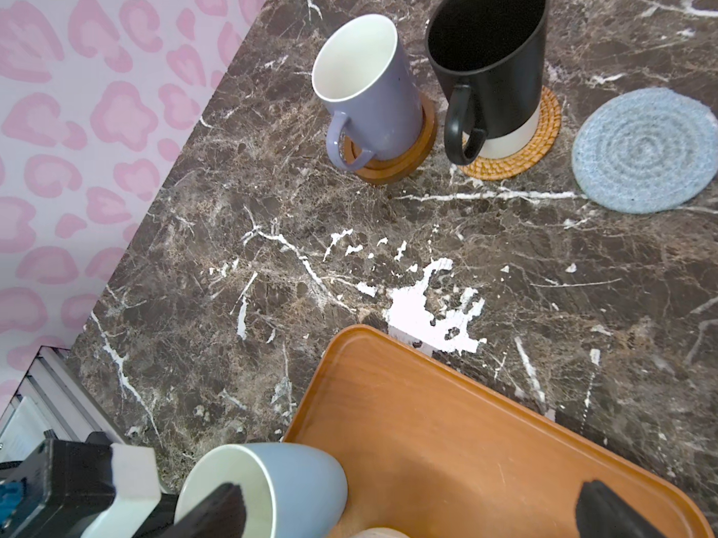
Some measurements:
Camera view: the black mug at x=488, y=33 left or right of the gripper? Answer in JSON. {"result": "right"}
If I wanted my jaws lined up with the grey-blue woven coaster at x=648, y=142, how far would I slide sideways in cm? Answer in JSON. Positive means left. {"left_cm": -20.0}
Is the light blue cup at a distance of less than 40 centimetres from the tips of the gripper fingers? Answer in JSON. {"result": true}
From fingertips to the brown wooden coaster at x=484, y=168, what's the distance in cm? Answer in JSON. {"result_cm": 30.5}
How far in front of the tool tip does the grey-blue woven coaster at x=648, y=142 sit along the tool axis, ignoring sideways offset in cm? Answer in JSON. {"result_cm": 24.4}
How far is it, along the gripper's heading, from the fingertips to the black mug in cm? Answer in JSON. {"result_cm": 29.2}
